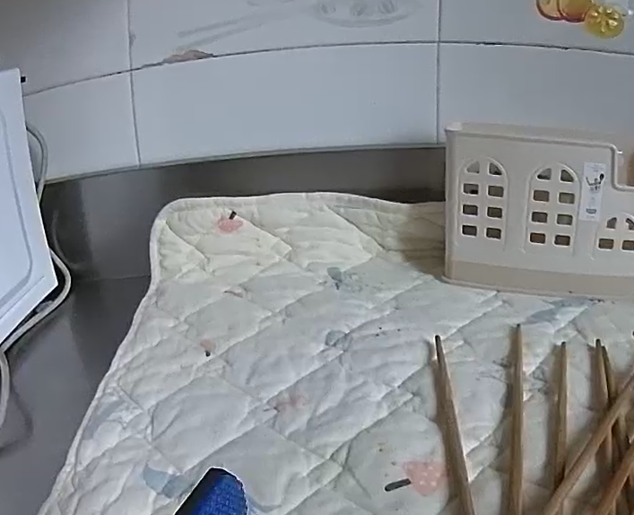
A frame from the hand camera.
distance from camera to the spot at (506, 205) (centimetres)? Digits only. 45.5
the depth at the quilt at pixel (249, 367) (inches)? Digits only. 16.0
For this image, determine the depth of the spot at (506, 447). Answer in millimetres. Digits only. 293
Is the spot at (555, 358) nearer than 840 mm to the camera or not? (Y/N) Y
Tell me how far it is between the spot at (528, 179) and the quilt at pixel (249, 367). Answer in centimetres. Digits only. 27.2
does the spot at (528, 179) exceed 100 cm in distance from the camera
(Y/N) N
